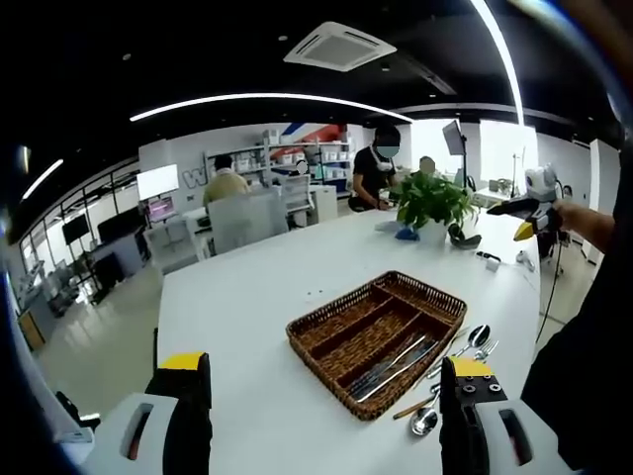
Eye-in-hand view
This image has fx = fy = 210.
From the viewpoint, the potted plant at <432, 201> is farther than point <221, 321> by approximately 8.7 inches.
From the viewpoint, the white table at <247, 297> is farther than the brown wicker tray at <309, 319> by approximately 6.0 inches.
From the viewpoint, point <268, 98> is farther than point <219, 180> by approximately 62.0 inches.
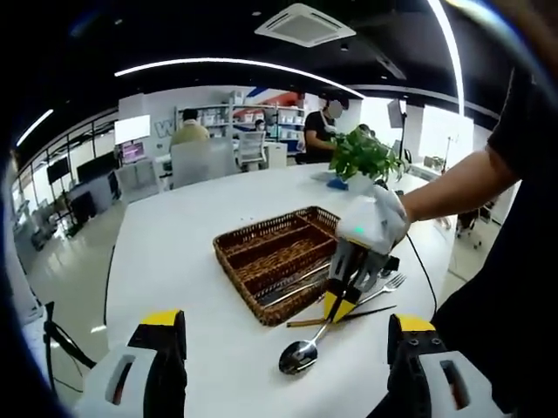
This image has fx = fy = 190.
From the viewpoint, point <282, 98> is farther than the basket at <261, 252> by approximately 154.2 inches.
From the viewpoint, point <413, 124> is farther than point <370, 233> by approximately 138.6 inches.
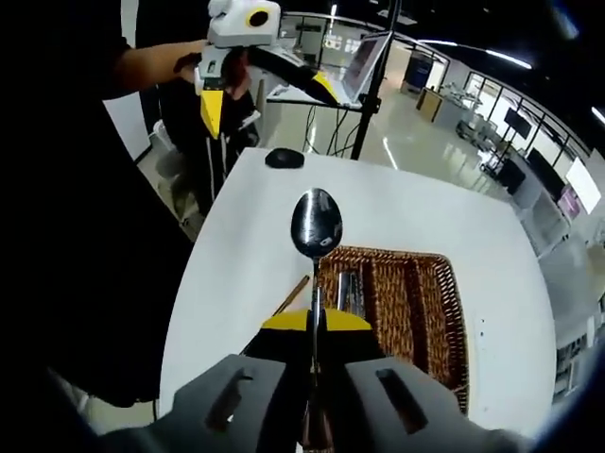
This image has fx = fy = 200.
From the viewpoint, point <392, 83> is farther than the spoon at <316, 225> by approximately 189.3 inches.
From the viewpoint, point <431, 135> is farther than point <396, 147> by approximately 29.5 inches.
